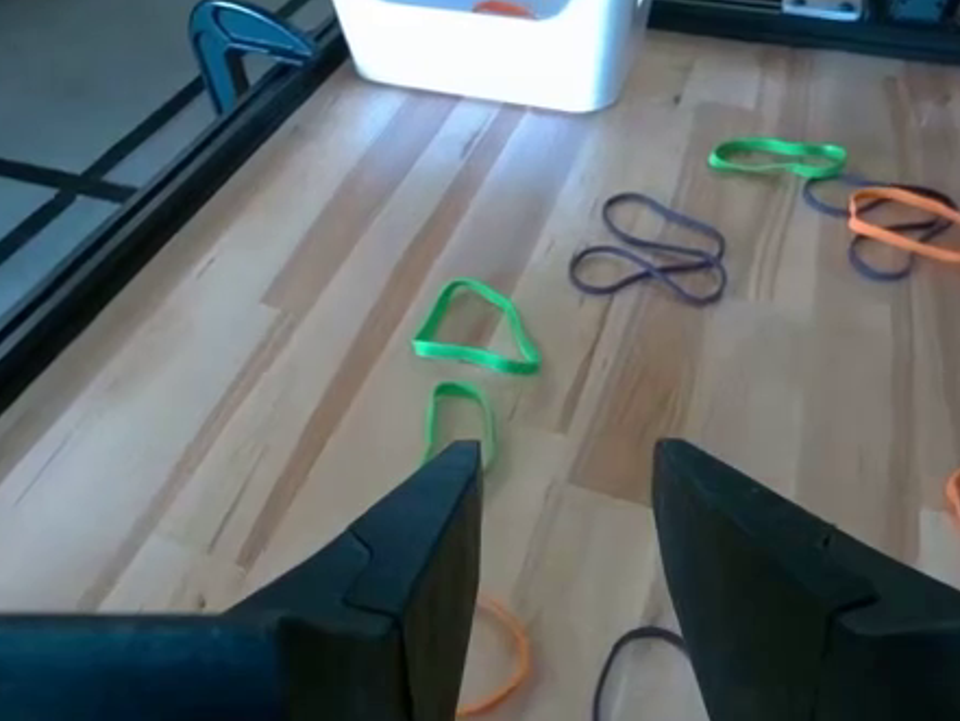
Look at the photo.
[request] How far are the gripper fingertips from the white basket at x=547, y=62 in inches? Round it. Number only.
[reply] 14
